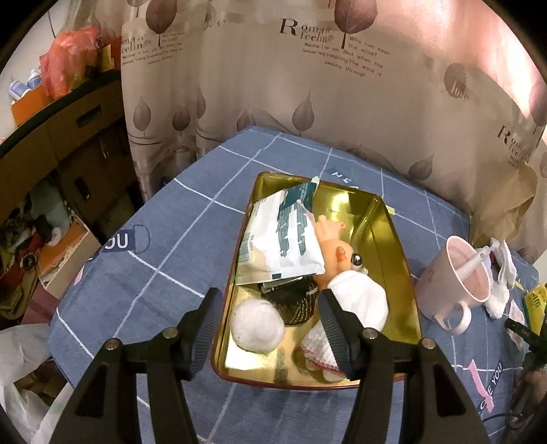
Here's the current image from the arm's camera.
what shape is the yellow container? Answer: It's a rectangle with rounded corners.
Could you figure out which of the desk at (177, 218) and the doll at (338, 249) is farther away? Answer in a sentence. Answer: It's the desk.
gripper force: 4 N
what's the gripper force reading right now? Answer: The gripper force reads 4 N.
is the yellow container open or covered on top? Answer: It's open on top.
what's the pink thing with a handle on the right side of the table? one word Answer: Mug
